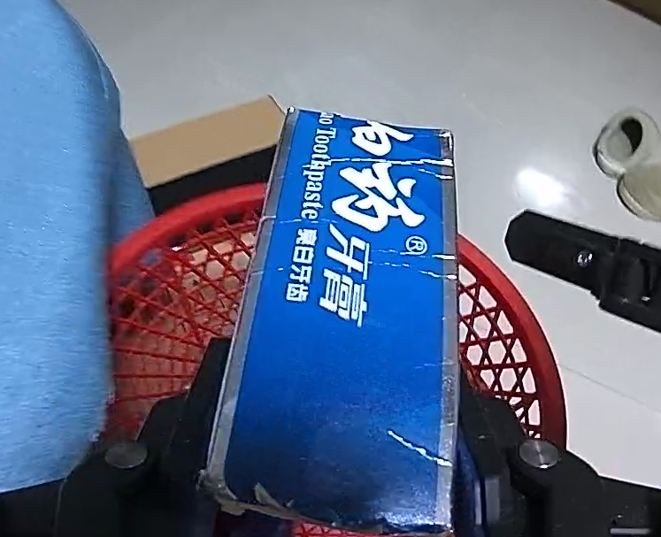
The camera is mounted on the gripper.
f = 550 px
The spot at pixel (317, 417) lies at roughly 9 cm from the camera.
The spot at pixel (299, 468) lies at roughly 8 cm from the camera.
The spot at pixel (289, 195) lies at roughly 11 cm from the camera.
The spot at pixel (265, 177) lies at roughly 46 cm from the camera.
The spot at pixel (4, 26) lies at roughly 29 cm from the camera.
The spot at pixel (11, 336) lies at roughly 18 cm from the camera.
